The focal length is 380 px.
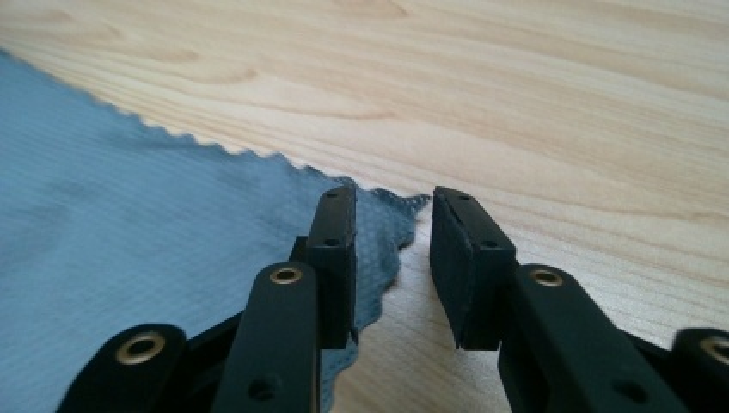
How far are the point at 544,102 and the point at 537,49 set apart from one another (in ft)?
0.103

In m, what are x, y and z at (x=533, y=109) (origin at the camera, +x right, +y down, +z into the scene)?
(0.065, -0.037, 0.143)

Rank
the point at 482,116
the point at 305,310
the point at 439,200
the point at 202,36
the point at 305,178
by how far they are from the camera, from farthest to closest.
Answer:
1. the point at 202,36
2. the point at 482,116
3. the point at 305,178
4. the point at 439,200
5. the point at 305,310

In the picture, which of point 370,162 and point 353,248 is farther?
point 370,162

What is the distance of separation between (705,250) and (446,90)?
99 millimetres

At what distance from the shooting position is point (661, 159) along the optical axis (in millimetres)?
128

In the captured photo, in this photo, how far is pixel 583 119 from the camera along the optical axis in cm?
13.9

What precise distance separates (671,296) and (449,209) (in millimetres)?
74

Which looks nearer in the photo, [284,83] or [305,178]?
[305,178]

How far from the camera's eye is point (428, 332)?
4.11 inches

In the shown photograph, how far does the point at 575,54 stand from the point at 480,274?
13.3cm

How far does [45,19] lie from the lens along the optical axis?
0.193 meters

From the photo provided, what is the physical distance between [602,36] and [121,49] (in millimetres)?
220

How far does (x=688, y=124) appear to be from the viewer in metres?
0.134

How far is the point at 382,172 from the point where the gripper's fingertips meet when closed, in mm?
27

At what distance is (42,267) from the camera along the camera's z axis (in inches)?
4.82

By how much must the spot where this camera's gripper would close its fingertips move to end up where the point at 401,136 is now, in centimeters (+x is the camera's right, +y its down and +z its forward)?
(0.5, -3.2, 2.7)

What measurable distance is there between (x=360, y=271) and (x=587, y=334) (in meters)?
0.055

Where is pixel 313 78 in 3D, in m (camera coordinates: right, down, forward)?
(-0.021, -0.054, 0.158)

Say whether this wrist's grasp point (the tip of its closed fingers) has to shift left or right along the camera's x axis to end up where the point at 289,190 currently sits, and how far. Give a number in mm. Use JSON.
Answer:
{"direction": "left", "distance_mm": 32}

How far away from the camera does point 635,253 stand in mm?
112

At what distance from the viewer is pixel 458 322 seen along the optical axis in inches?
3.09

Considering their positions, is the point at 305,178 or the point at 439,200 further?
the point at 305,178

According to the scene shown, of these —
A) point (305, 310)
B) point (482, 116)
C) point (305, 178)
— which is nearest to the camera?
point (305, 310)

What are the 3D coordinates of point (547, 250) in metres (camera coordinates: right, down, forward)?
(0.056, 0.014, 0.114)

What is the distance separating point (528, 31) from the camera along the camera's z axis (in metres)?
0.165

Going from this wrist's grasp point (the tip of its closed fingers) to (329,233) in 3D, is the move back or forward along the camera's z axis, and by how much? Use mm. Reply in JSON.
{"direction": "back", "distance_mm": 37}
